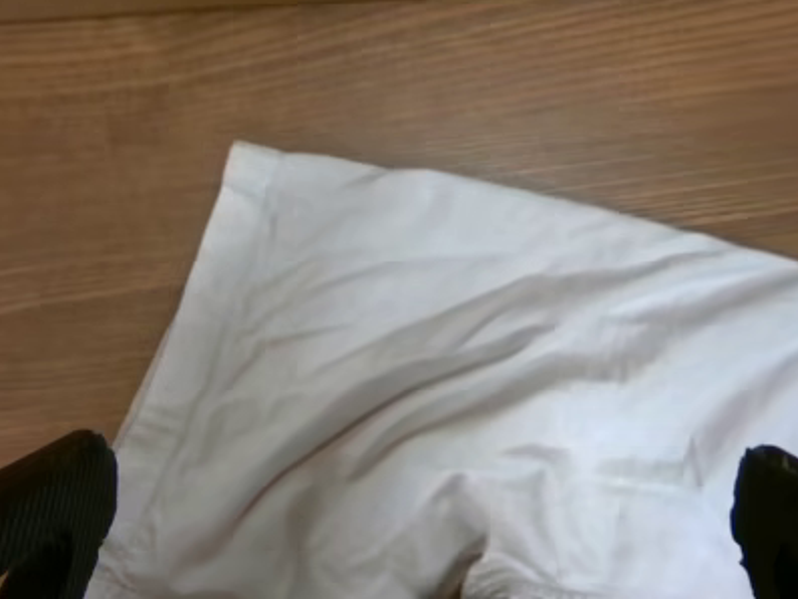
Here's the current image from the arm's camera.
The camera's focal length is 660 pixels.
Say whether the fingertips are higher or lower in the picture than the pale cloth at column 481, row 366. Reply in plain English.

The fingertips are lower in the picture.

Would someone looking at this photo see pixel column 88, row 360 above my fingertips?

Yes.

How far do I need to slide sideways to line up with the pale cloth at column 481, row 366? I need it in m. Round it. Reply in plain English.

The lateral move that lines the hand up with the pale cloth at column 481, row 366 is 0.03 metres right.

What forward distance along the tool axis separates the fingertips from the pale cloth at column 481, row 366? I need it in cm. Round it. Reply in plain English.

The forward offset of the pale cloth at column 481, row 366 from the gripper's fingertips along the tool axis is 23 centimetres.

